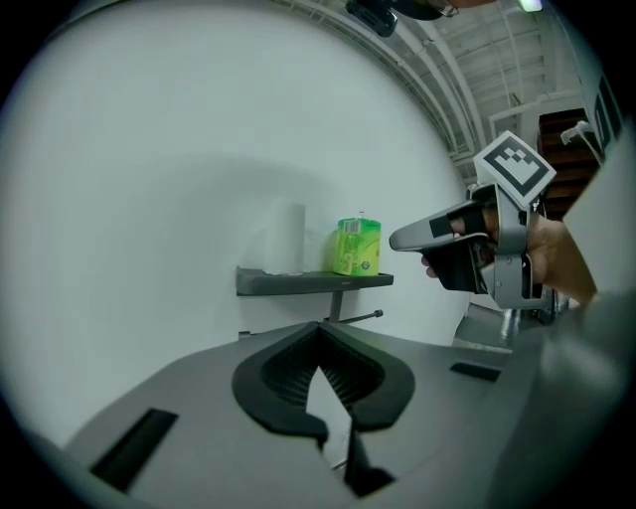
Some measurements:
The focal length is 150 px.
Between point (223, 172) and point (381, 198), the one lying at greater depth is point (381, 198).
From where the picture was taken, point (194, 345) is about 18.1 centimetres away.
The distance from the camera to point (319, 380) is 30.3 centimetres.
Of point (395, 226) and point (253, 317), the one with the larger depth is point (395, 226).
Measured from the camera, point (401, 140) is 53.0 centimetres away.
